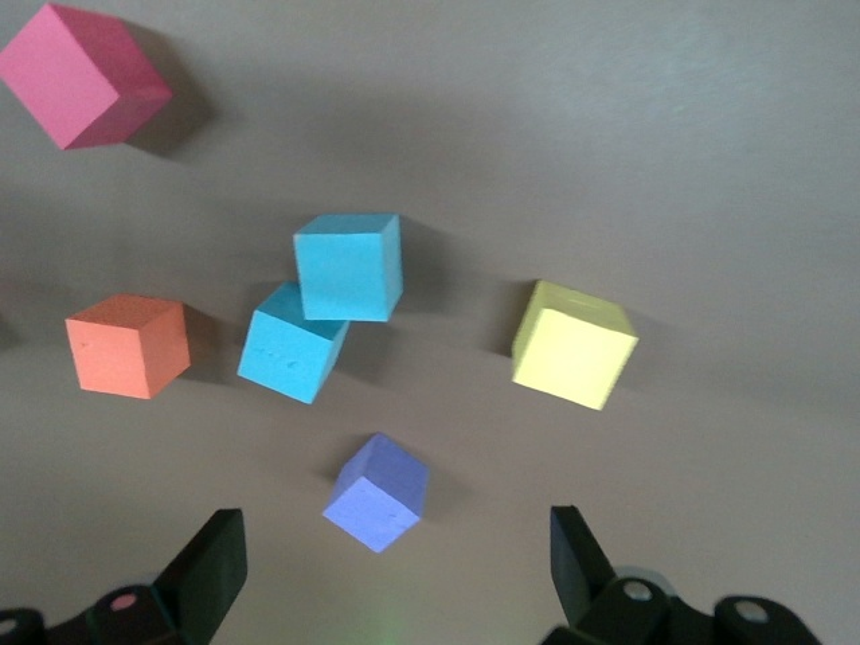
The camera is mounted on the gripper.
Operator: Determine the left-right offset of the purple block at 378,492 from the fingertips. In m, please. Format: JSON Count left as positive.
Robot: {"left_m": 0.03}
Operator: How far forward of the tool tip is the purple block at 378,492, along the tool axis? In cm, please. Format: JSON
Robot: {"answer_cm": 24}
